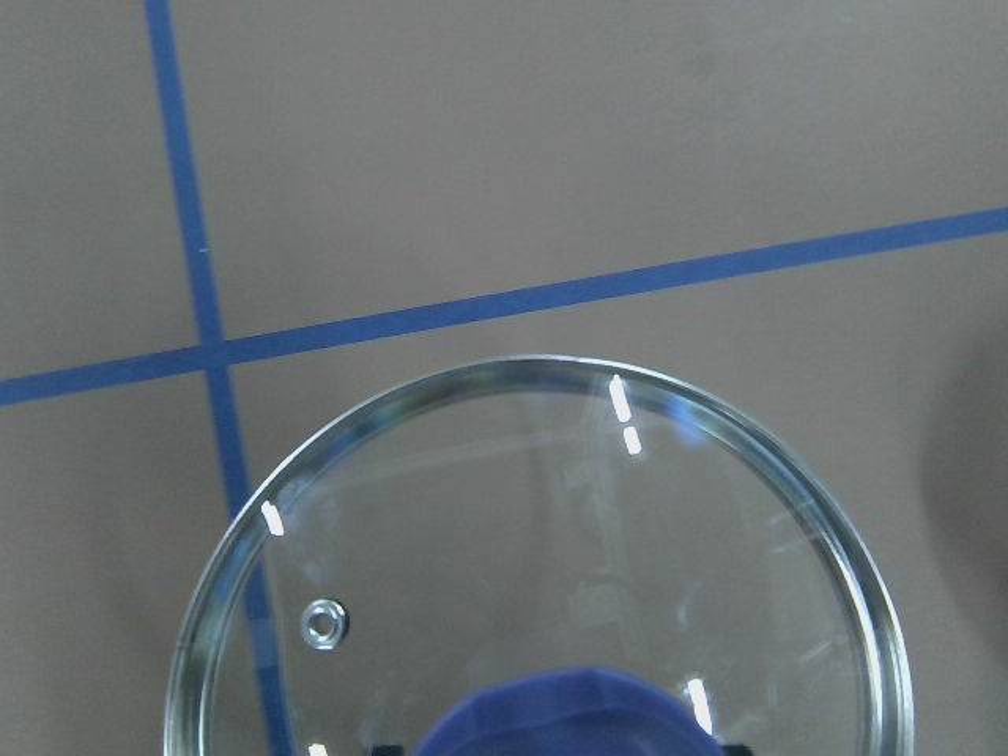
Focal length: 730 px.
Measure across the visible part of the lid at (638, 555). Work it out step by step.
Physical span ≈ 17.1 cm
Opposite edges: (214, 555), (867, 555)
Span in pixels = 867 − 214 = 653 px
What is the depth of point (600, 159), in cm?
30.5
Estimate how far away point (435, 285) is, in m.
0.30
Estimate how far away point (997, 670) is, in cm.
29.6
